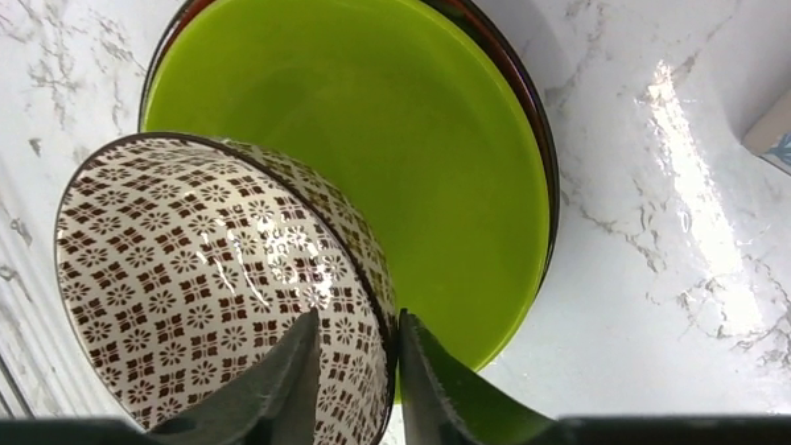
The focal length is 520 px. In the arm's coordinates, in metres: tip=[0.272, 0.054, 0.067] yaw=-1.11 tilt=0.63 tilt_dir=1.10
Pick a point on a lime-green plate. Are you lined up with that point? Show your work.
Lime-green plate: pixel (334, 71)
Going straight down, the gripper lands at: (410, 267)
Gap right in the image ≈ -0.027 m
Gap up in the image ≈ 0.067 m
Image right, in the arm's axes = (cos(yaw), sin(yaw)) = (cos(-1.11), sin(-1.11)) = (0.445, -0.896)
Image up, in the arm's axes = (-sin(yaw), cos(yaw)) = (0.896, 0.445)
Move = gap right × image right + gap up × image up = -0.027 × (0.445, -0.896) + 0.067 × (0.896, 0.445) = (0.048, 0.054) m
New position = tip + move = (0.272, 0.054) + (0.048, 0.054) = (0.320, 0.108) m
Distance to move = √(0.048² + 0.054²) = 0.072 m
Lined up (within 0.02 m)? 0.072 ≥ 0.02, so no
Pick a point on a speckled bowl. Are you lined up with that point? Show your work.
Speckled bowl: pixel (197, 243)
Going straight down, the gripper lands at: (410, 267)
Gap right in the image ≈ -0.068 m
Gap up in the image ≈ 0.011 m
Image right, in the arm's axes = (cos(yaw), sin(yaw)) = (cos(-1.11), sin(-1.11)) = (0.445, -0.896)
Image up, in the arm's axes = (-sin(yaw), cos(yaw)) = (0.896, 0.445)
Move = gap right × image right + gap up × image up = -0.068 × (0.445, -0.896) + 0.011 × (0.896, 0.445) = (-0.020, 0.066) m
New position = tip + move = (0.272, 0.054) + (-0.020, 0.066) = (0.252, 0.120) m
Distance to move = √((-0.020)² + 0.066²) = 0.069 m
Lined up (within 0.02 m)? 0.069 ≥ 0.02, so no
